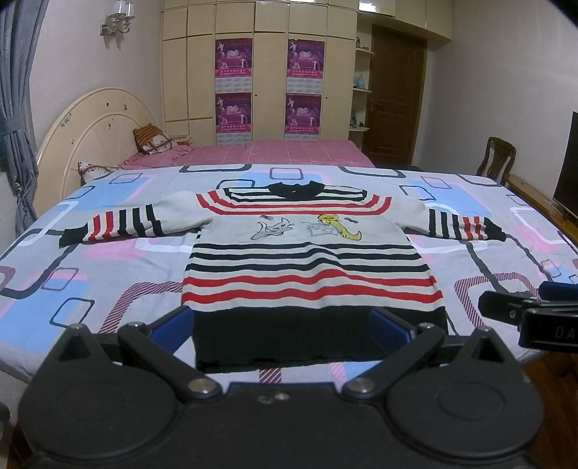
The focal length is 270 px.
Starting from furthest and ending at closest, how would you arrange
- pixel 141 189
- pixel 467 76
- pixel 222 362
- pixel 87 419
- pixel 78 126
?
pixel 467 76
pixel 78 126
pixel 141 189
pixel 222 362
pixel 87 419

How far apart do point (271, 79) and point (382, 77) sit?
60.10 inches

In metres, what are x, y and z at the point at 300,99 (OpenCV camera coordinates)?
(0.185, -1.595, 2.611)

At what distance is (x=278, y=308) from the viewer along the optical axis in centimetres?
42.8

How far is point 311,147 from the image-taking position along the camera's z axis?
2.15m

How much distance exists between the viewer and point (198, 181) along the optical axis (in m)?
0.80

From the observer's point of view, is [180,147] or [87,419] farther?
[180,147]

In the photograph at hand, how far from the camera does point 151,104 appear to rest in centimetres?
212.8

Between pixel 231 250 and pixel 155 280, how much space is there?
0.17 metres

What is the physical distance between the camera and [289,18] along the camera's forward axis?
1.99 meters

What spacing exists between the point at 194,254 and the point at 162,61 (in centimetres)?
275.8

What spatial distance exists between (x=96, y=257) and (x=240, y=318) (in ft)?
1.32

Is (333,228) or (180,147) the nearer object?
(333,228)

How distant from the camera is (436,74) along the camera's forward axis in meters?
2.58

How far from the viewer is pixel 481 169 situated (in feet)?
6.69

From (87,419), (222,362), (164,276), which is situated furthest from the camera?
(164,276)

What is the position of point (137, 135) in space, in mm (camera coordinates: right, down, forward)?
(-1211, -921, 1864)

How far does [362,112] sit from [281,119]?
1.19 meters

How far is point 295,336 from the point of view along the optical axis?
0.38m

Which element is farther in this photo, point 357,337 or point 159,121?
point 159,121

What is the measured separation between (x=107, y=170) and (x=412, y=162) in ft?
12.70

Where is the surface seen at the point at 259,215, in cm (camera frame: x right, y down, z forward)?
(-6.1, -8.0, 68.5)

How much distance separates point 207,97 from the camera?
249.9 centimetres
